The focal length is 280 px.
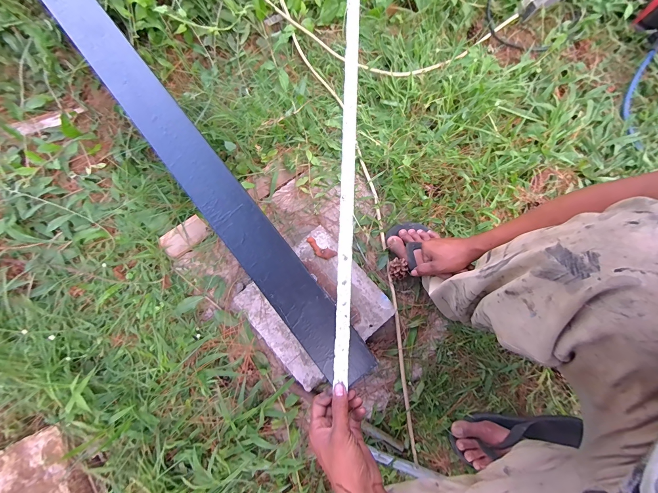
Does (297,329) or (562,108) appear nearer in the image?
(297,329)

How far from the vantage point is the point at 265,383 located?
60.5 cm

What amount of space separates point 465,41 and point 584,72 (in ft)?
1.087

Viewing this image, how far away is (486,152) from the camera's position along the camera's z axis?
26.12 inches

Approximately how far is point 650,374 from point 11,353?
0.975 m

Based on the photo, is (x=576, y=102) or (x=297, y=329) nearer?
(x=297, y=329)

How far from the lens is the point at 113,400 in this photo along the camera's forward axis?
1.894 feet

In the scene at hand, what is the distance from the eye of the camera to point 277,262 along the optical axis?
1.450 ft

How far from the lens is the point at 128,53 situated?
1.574 feet

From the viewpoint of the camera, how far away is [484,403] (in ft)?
2.006

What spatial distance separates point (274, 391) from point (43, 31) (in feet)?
4.033

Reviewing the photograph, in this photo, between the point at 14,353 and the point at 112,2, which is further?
the point at 112,2

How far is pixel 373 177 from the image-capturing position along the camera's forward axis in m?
0.698

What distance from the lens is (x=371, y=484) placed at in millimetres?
349

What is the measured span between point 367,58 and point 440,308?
2.233 feet

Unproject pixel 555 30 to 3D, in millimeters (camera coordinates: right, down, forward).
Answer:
(612, -584, 756)

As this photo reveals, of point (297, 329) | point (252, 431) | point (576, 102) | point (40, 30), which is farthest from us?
point (40, 30)

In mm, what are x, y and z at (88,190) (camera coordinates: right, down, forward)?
(-608, -141, 707)

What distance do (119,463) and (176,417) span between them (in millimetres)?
125

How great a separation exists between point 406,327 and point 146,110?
65.8 cm

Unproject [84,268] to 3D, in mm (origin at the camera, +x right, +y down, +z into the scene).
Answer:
(-587, 53, 670)

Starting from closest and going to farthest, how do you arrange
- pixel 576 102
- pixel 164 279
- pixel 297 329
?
1. pixel 297 329
2. pixel 164 279
3. pixel 576 102

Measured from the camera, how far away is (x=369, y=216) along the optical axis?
26.17 inches
